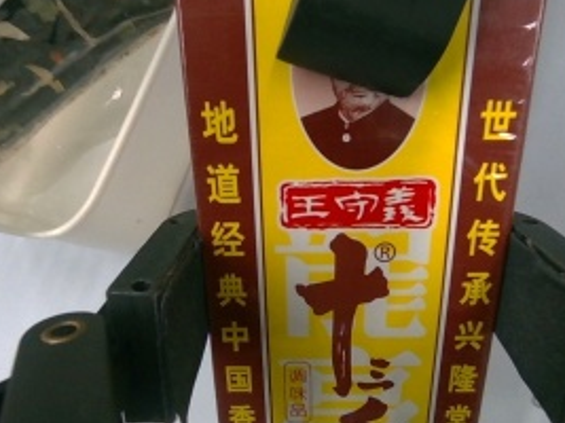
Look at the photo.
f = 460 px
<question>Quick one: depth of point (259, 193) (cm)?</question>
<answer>7.9</answer>
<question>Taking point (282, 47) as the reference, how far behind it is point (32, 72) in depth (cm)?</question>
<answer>13.1</answer>
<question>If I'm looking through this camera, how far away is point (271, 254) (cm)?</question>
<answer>8.2</answer>
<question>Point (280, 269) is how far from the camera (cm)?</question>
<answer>8.2</answer>
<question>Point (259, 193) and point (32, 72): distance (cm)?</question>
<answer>16.3</answer>
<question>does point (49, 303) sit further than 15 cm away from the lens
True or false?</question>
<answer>true</answer>
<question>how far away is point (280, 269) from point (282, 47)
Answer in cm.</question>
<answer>3.8</answer>
